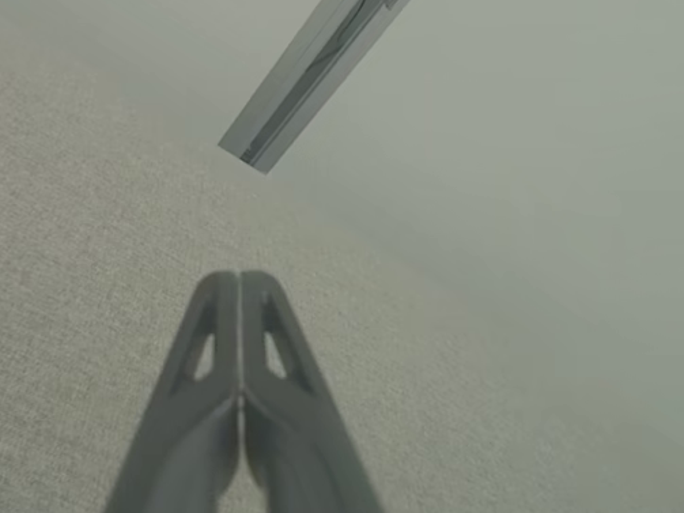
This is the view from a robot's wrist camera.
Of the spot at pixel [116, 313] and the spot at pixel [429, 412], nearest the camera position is the spot at pixel [116, 313].
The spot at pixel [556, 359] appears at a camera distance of 92.1 centimetres.
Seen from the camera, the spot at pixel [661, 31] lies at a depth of 70.3 centimetres.
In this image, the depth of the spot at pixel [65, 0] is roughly 61.1 centimetres.
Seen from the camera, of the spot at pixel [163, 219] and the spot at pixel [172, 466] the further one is the spot at pixel [163, 219].
